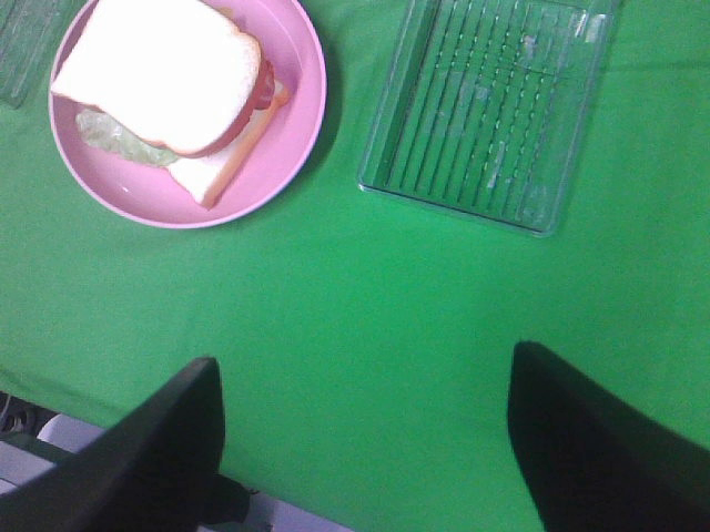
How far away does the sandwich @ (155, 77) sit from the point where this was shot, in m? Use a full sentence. Seen from the camera, the sandwich @ (155, 77) lies at a depth of 0.399 m.
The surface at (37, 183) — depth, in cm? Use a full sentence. Along the camera's viewing axis, the surface at (37, 183) is 44.0 cm out.
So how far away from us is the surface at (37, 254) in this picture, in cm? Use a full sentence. In this image, the depth of the surface at (37, 254) is roughly 43.4 cm.
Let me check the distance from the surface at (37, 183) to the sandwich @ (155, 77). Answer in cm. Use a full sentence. The surface at (37, 183) and the sandwich @ (155, 77) are 13.6 cm apart.
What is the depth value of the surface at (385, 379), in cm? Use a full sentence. The depth of the surface at (385, 379) is 39.9 cm.
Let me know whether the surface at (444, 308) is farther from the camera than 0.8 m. no
